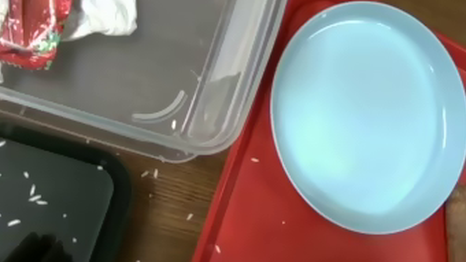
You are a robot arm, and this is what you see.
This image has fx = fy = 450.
Question: The black tray seen at x=80, y=177 would end up on which side, left or right, if the picture were turned through 180°?
Answer: Right.

Question: Would the test x > width / 2 evaluate to true for the black tray seen at x=80, y=177?
Answer: No.

